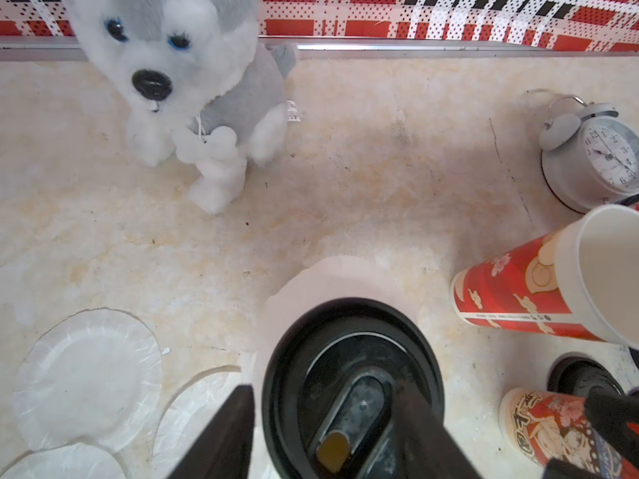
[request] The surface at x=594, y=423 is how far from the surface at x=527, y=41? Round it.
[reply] 56 centimeters.
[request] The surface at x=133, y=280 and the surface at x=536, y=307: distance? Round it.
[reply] 36 centimeters.
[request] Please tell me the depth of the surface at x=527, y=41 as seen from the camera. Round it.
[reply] 50 centimeters.
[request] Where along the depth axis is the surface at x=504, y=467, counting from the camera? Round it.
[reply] 32 centimeters.
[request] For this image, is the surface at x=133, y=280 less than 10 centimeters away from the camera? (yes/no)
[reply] No.
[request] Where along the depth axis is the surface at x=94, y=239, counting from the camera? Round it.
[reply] 32 centimeters.
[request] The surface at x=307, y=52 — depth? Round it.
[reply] 41 centimeters.
